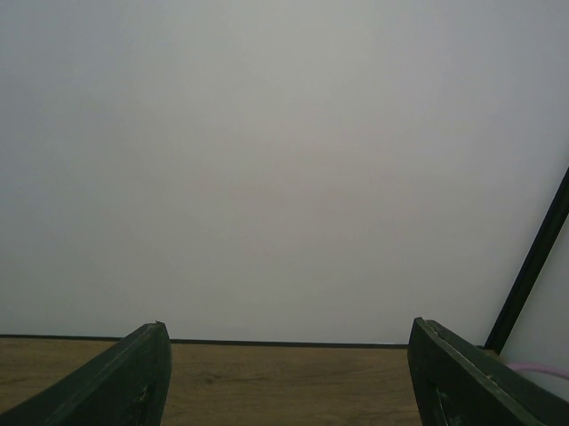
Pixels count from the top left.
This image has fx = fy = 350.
How far off is the spot at pixel column 101, row 348 from whoever took this picture? Tell me briefly. Roughly 58.5 cm.
How much farther off is the spot at pixel column 55, row 119 than the spot at pixel column 164, row 333? Tell me briefly. Depth difference is 41.0 cm.
If I'm looking through this camera, how far away is the spot at pixel column 370, row 376? Tell me briefly. Its depth is about 68.1 cm.
Tell me the distance from the viewpoint to the spot at pixel column 328, row 45. Tell me briefly. Somewhere near 56.8 cm.
How far away does the spot at pixel column 202, row 252 sit from the point where this was shot? Tell me briefly. Approximately 63.3 cm.
